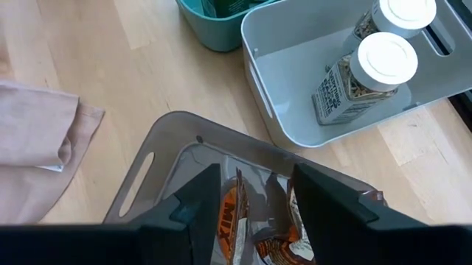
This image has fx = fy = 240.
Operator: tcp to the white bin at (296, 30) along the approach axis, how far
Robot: roughly 20.2 cm
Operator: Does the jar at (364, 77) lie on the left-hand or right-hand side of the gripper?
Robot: right
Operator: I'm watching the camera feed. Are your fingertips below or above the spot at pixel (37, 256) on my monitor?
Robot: above
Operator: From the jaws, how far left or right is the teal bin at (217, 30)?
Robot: left: 2.9 cm
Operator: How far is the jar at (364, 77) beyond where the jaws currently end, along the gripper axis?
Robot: roughly 8.6 cm
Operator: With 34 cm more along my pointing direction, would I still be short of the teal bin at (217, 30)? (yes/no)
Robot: no
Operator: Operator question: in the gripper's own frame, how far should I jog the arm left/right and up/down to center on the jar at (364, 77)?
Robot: right: 8.7 cm, up: 3.1 cm
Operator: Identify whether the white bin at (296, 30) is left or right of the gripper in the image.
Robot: right
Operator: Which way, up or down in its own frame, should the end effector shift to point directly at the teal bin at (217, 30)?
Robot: up
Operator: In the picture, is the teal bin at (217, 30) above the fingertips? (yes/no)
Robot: yes
